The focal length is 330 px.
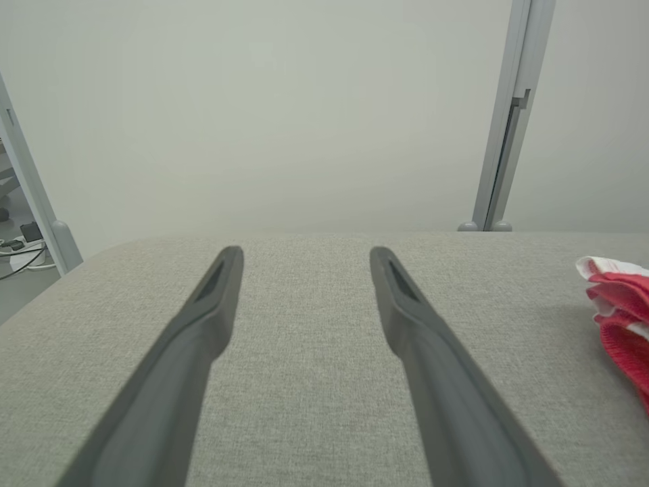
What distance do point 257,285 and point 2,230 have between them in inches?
63.49

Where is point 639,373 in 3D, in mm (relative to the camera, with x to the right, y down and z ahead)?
(187, 78, 196)

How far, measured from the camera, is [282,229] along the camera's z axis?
2.480ft

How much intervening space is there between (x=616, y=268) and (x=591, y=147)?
537mm

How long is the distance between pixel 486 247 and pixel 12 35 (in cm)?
91.4

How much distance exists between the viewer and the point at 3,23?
0.573 metres

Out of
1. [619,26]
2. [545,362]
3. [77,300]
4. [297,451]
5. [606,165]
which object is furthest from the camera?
[606,165]

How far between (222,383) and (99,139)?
692 mm

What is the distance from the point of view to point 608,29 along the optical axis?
20.85 inches

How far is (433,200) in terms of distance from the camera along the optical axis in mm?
703

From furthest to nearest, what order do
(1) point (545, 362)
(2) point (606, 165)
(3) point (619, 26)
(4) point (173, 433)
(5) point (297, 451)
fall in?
(2) point (606, 165) → (3) point (619, 26) → (1) point (545, 362) → (5) point (297, 451) → (4) point (173, 433)

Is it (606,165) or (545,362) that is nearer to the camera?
(545,362)

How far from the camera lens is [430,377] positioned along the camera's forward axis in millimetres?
67

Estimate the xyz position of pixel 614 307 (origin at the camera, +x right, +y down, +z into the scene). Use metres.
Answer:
(0.190, 0.042, 0.218)

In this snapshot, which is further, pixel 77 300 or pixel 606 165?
pixel 606 165

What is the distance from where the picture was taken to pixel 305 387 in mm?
225

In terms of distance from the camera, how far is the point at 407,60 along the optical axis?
0.574 metres

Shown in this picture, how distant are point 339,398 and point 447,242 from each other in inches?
9.98

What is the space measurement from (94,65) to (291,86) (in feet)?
1.272

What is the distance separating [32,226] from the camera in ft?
3.948

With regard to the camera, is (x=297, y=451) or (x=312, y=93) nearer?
(x=297, y=451)

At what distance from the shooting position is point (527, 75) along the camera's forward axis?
0.577 metres

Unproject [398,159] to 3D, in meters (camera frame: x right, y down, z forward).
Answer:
(0.147, -0.169, 0.663)
